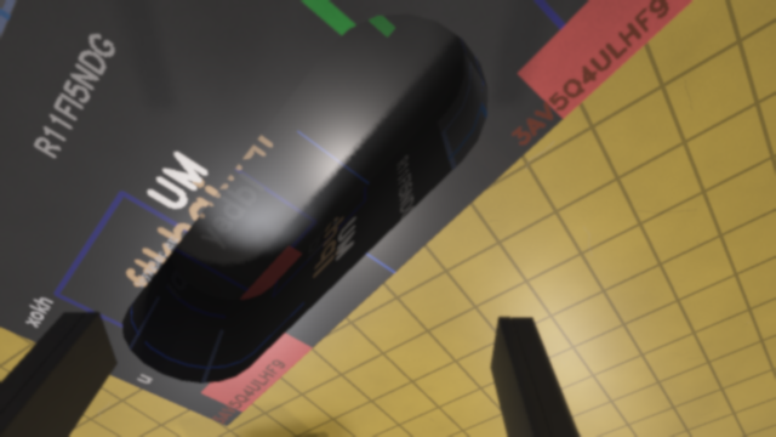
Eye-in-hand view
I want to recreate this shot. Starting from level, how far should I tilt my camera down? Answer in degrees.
57

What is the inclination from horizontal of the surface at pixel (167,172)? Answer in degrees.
0

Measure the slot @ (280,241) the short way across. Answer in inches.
1.8

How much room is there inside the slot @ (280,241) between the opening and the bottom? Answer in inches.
1.8

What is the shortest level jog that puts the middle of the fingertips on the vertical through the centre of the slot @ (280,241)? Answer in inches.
0.8

